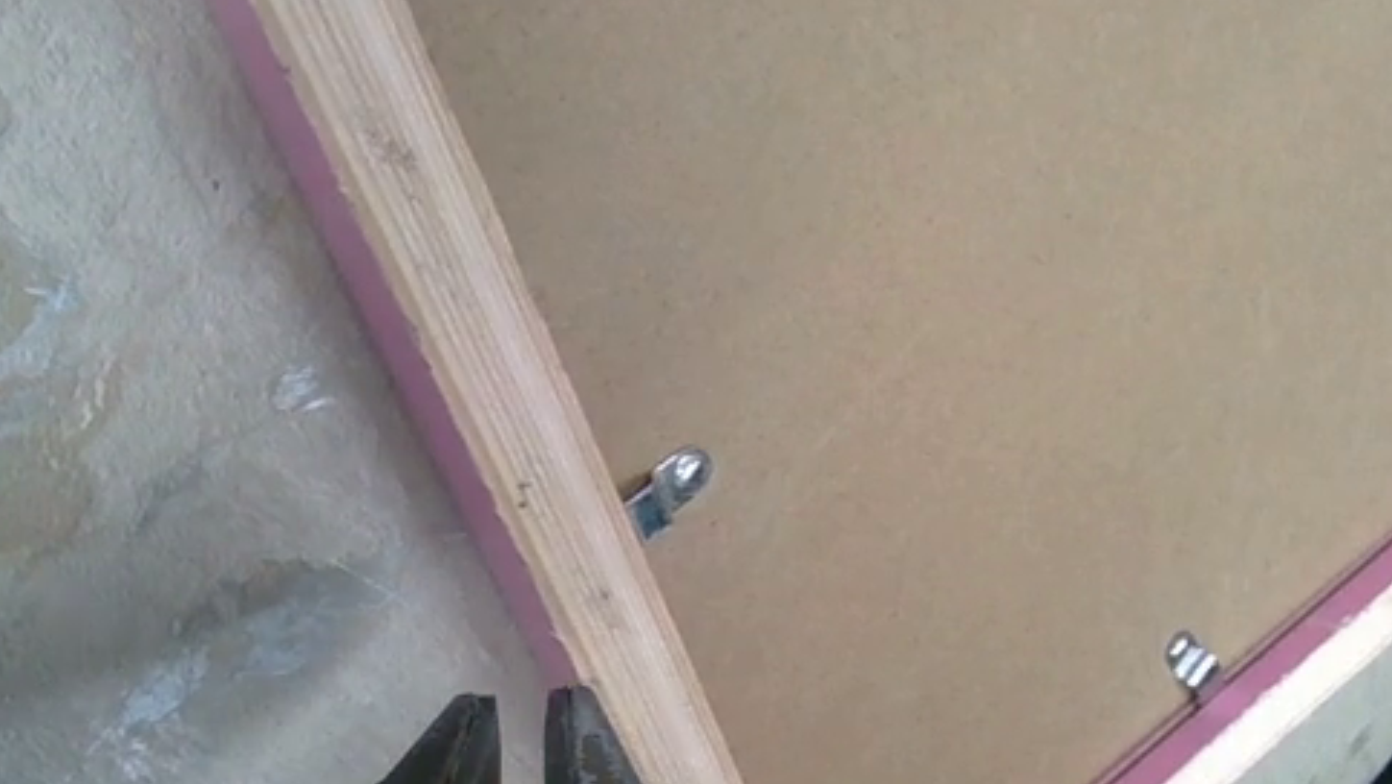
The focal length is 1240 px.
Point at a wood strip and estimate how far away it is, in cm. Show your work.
Pixel: (494, 350)
Opposite edges: (397, 384), (537, 315)
Span in the image = √((537 - 397)² + (384 - 315)²) = 156 px
True span ≈ 2.0 cm
Distance from the camera = focal length · true span / span in the image = 1240 · 2.0 / 156 = 15.9 cm
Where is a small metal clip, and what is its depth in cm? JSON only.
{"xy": [678, 479], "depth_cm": 18.2}
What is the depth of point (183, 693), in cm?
16.0
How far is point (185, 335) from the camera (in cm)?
14.7
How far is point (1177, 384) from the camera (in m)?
0.229
